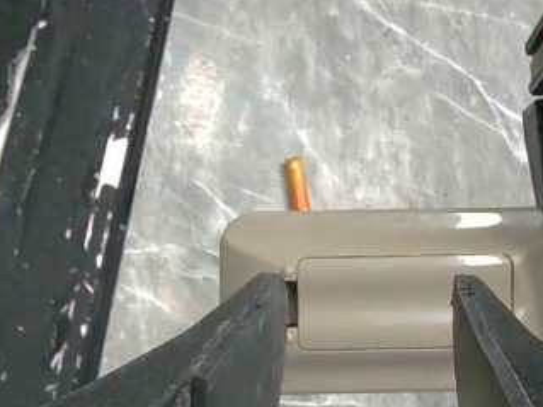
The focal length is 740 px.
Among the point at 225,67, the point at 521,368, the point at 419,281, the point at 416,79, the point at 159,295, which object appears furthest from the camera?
the point at 416,79

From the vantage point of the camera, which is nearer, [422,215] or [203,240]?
[422,215]

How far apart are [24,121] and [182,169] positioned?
87 millimetres

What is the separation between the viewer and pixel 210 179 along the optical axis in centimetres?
44.9

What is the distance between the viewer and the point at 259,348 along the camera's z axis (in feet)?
0.399

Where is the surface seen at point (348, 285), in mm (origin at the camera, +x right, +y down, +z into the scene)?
(20, 21, 187)

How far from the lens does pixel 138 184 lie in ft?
1.430

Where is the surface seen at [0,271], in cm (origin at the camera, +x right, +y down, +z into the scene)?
(-13.5, 3.4, 40.0)

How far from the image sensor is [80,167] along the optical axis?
428mm

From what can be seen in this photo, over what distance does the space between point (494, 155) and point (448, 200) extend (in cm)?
5.6

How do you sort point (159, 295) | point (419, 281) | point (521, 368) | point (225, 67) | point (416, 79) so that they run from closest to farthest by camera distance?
point (521, 368) < point (419, 281) < point (159, 295) < point (225, 67) < point (416, 79)

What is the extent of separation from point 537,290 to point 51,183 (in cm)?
30.4

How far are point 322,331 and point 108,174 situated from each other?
27.0 cm

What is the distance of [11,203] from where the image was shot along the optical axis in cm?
41.2

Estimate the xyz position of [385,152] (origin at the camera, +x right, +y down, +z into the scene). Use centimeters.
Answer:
(7.7, -3.4, 48.8)

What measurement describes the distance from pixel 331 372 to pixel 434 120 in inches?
13.60

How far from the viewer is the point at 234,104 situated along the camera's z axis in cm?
46.7

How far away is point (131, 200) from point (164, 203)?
18 mm

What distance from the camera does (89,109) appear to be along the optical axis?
43.9 cm

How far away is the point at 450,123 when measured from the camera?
510mm

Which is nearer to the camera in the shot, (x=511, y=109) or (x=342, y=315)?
(x=342, y=315)

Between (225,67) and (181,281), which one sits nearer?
(181,281)

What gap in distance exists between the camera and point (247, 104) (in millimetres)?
470
